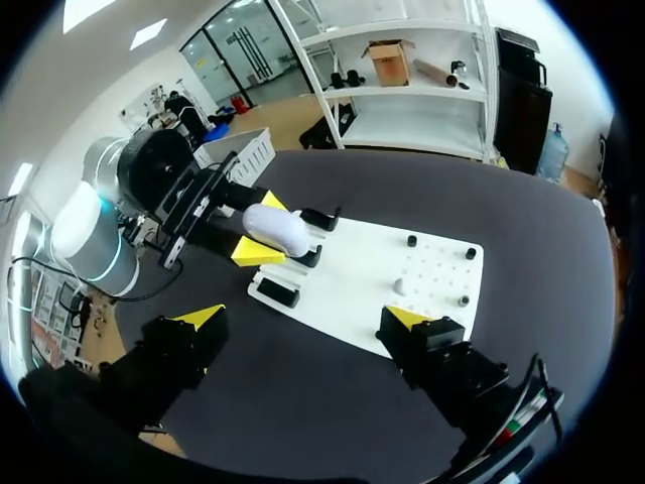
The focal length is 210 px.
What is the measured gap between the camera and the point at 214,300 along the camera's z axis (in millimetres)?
320

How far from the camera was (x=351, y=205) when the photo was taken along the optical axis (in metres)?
0.329

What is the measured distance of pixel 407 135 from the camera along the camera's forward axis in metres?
1.294

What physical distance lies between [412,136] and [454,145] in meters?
0.312

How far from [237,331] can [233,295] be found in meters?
0.060

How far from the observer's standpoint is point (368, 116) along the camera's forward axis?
1616 millimetres

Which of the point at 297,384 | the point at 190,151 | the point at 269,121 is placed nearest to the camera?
the point at 190,151

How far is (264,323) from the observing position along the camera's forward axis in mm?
266

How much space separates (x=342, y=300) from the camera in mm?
243

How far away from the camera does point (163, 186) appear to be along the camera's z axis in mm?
149

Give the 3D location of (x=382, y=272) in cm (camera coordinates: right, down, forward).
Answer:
(8.7, 4.5, 24.4)

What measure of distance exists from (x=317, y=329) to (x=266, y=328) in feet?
0.239

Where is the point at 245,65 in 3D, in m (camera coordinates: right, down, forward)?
(-1.199, -3.176, 2.892)

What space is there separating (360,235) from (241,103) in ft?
14.980

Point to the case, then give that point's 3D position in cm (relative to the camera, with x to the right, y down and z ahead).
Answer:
(273,228), at (-2.5, -0.5, 14.5)

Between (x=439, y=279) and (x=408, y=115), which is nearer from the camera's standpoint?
(x=439, y=279)

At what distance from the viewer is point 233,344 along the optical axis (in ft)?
0.859

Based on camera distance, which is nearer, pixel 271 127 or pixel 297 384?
pixel 297 384
